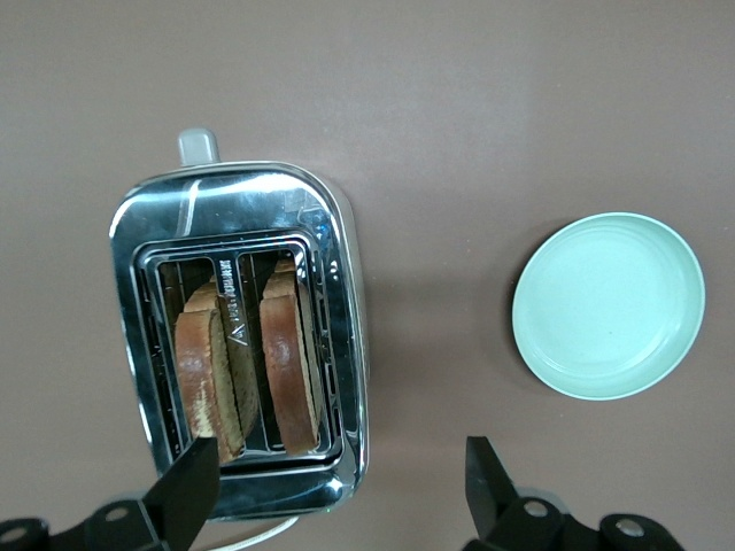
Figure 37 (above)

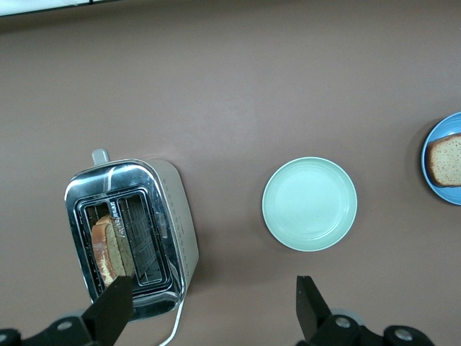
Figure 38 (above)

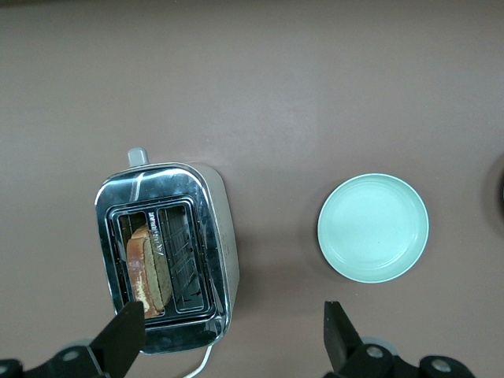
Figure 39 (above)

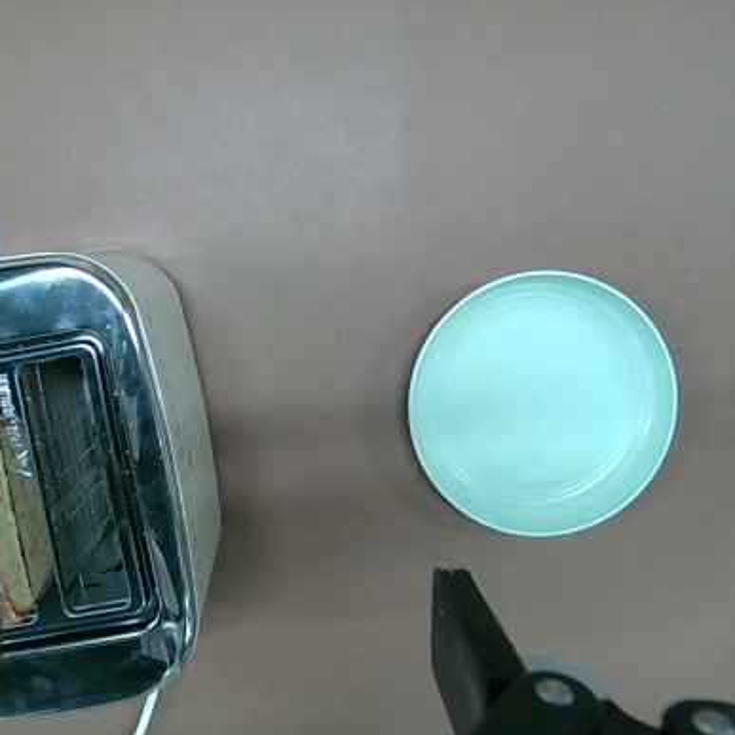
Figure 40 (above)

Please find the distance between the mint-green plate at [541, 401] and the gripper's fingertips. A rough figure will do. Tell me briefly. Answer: The fingertips are 0.45m from the mint-green plate at [541, 401].
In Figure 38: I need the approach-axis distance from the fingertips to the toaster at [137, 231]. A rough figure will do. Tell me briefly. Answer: 0.30m.
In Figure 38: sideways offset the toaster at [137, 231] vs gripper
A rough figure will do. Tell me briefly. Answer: Maybe 0.15m left.
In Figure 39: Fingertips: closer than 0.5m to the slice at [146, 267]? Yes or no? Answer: yes
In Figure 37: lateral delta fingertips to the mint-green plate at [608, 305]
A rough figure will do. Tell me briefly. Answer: For the mint-green plate at [608, 305]: 0.26m right.
